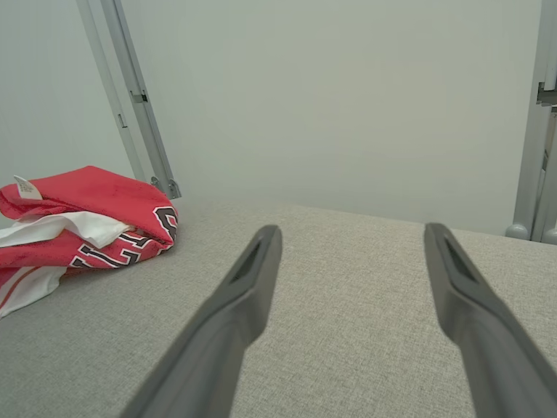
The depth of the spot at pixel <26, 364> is 13.6 inches.
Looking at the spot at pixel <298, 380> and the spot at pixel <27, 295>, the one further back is the spot at pixel <27, 295>.
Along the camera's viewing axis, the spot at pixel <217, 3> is 32.0 inches out.
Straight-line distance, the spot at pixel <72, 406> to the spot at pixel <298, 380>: 6.8 inches.
